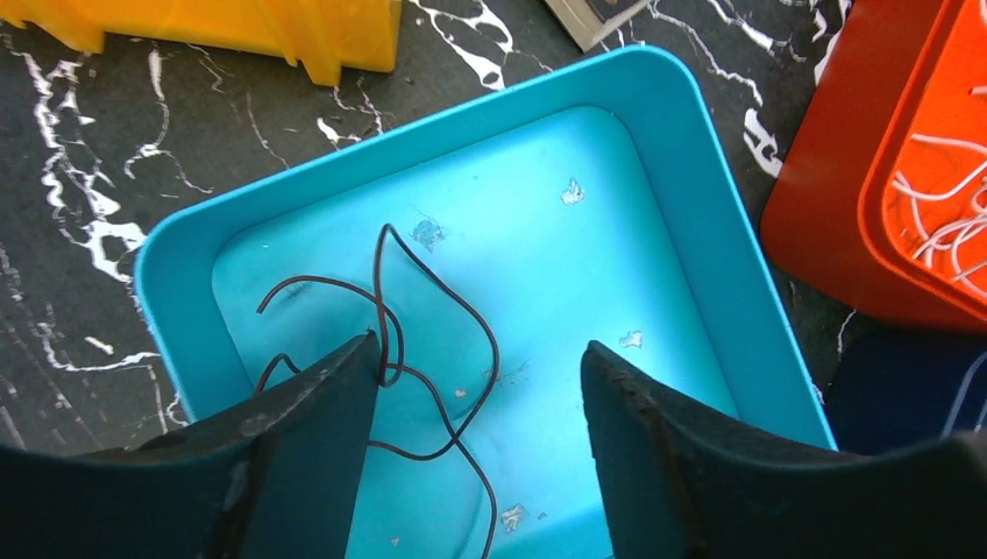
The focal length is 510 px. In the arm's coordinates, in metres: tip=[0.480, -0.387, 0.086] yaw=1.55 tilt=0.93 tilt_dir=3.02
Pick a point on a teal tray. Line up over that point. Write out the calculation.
Teal tray: pixel (553, 191)
Going straight down, the gripper lands at: (459, 333)
Error right in the image ≈ 0.039 m
Error up in the image ≈ 0.060 m
Image right, in the arm's axes = (cos(yaw), sin(yaw)) = (cos(1.55), sin(1.55)) = (0.021, 1.000)
Image up, in the arm's axes = (-sin(yaw), cos(yaw)) = (-1.000, 0.021)
Move = error right × image right + error up × image up = 0.039 × (0.021, 1.000) + 0.060 × (-1.000, 0.021) = (-0.059, 0.040) m
Target = tip + move = (0.480, -0.387) + (-0.059, 0.040) = (0.421, -0.347) m
Distance to move = √((-0.059)² + 0.040²) = 0.071 m
Lined up to begin with (within 0.02 m)? 0.071 ≥ 0.02, so no
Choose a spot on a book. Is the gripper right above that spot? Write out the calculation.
Book: pixel (590, 29)
Going straight down, the gripper lands at: (459, 333)
Error right in the image ≈ 0.051 m
Error up in the image ≈ 0.125 m
Image right, in the arm's axes = (cos(yaw), sin(yaw)) = (cos(1.55), sin(1.55)) = (0.021, 1.000)
Image up, in the arm's axes = (-sin(yaw), cos(yaw)) = (-1.000, 0.021)
Move = error right × image right + error up × image up = 0.051 × (0.021, 1.000) + 0.125 × (-1.000, 0.021) = (-0.124, 0.054) m
Target = tip + move = (0.480, -0.387) + (-0.124, 0.054) = (0.356, -0.333) m
Distance to move = √((-0.124)² + 0.054²) = 0.135 m
Lined up (within 0.02 m)? 0.135 ≥ 0.02, so no
